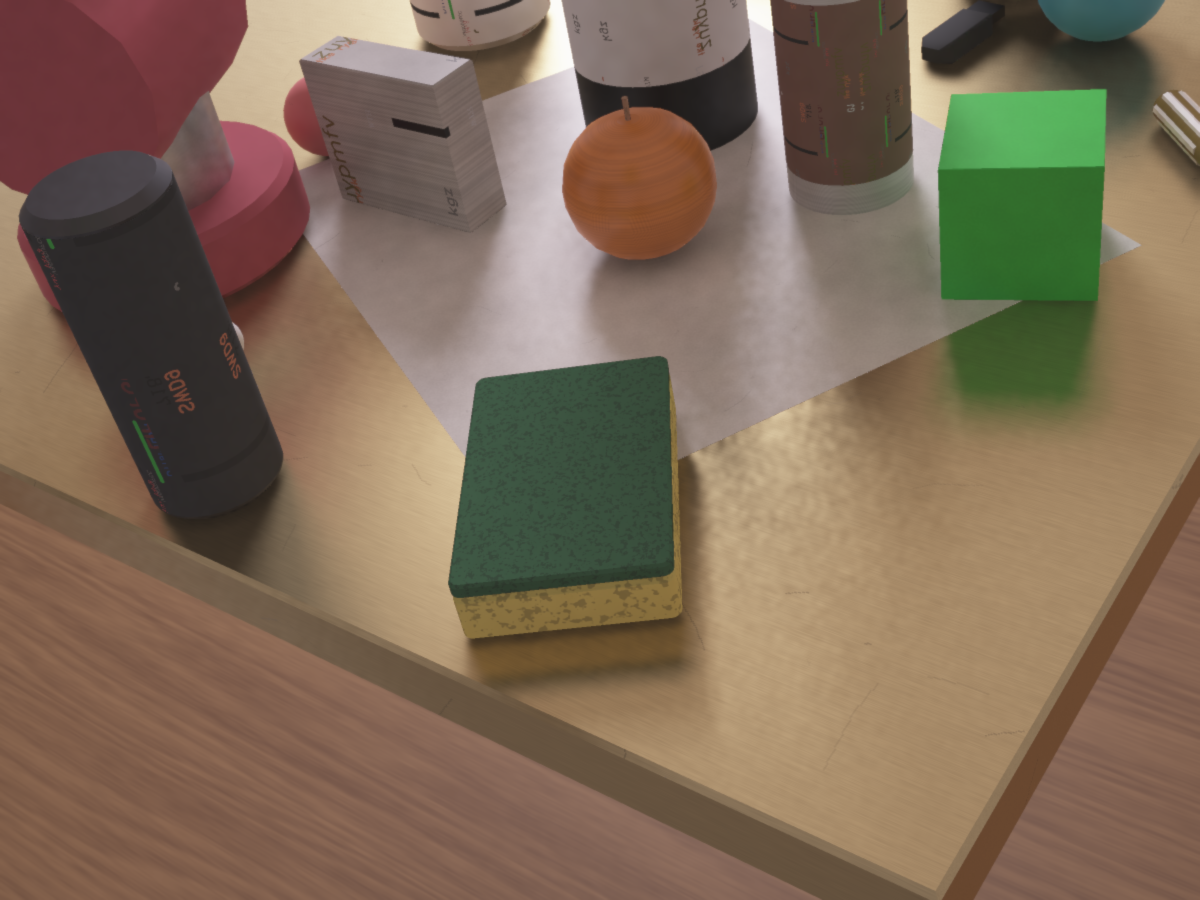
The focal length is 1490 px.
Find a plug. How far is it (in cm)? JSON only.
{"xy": [961, 32], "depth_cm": 74.9}
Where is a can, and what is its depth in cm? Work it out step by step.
Location: (154, 330)
Edges: (78, 160), (244, 506)
Apparent size = sqrt((244 - 78)^2 + (506 - 160)^2) = 384 px
Physical size: about 13.9 cm
Distance from the camera = focal length * physical size / apparent size = 1490 * 13.9 / 384 = 53.9 cm
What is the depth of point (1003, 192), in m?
0.56
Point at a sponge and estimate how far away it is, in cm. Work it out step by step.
Location: (569, 501)
Edges: (458, 508), (677, 485)
Apparent size = sqrt((677 - 458)^2 + (508 - 485)^2) = 220 px
Physical size: about 7.5 cm
Distance from the camera = focal length * physical size / apparent size = 1490 * 7.5 / 220 = 50.8 cm
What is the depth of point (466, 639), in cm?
49.7
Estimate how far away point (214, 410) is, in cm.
54.0
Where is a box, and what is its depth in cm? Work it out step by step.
Location: (405, 131)
Edges: (381, 44), (423, 219)
Apparent size = sqrt((423 - 381)^2 + (219 - 44)^2) = 180 px
Physical size: about 8.3 cm
Distance from the camera = focal length * physical size / apparent size = 1490 * 8.3 / 180 = 68.7 cm
